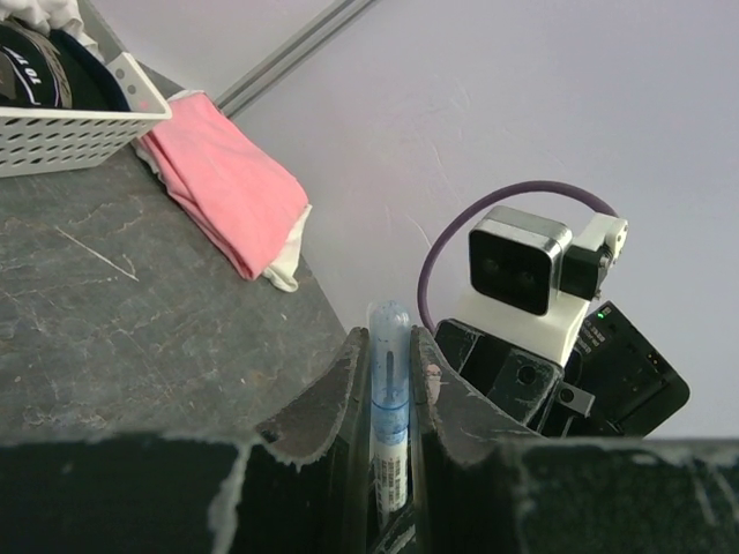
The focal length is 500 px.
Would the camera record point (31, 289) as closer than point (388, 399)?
No

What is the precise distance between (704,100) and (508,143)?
25.1cm

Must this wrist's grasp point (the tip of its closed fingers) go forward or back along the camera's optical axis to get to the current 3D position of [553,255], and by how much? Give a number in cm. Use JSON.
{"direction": "forward", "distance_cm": 6.1}

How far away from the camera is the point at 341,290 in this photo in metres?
0.77

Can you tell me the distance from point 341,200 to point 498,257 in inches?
22.26

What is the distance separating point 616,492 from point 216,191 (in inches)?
21.81

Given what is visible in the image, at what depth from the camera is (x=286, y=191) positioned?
26.70 inches

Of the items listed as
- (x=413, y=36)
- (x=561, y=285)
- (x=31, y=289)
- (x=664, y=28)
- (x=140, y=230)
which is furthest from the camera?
(x=413, y=36)

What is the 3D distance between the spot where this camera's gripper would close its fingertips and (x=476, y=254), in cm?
10.0

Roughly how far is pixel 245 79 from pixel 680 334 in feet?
2.43

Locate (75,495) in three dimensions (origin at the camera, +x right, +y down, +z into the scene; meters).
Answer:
(-0.019, 0.014, 0.033)

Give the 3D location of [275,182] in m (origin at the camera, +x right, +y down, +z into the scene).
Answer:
(-0.122, -0.123, 0.662)

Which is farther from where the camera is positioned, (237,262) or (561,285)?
(237,262)

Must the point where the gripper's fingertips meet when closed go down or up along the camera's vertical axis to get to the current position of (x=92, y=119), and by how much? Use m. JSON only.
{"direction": "up", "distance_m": 0.121}

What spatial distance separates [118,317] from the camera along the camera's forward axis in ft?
1.20

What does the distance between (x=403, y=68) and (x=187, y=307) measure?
1.651 feet

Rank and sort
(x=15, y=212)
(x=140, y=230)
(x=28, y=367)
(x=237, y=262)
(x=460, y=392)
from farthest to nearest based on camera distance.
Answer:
(x=237, y=262)
(x=140, y=230)
(x=15, y=212)
(x=28, y=367)
(x=460, y=392)

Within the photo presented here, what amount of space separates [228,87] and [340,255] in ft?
1.08

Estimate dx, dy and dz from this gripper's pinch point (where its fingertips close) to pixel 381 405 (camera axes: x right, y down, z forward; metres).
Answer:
(-0.003, 0.020, 0.001)

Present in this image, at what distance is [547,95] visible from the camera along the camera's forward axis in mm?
678

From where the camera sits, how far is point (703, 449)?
0.03m

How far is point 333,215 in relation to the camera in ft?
2.55

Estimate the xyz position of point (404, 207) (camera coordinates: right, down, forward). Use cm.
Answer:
(5.3, -10.4, 74.0)

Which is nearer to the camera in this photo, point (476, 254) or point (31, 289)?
point (476, 254)

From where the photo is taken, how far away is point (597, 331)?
0.27m

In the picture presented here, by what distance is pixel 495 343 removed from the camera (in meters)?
0.22

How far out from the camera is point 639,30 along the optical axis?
0.64 meters
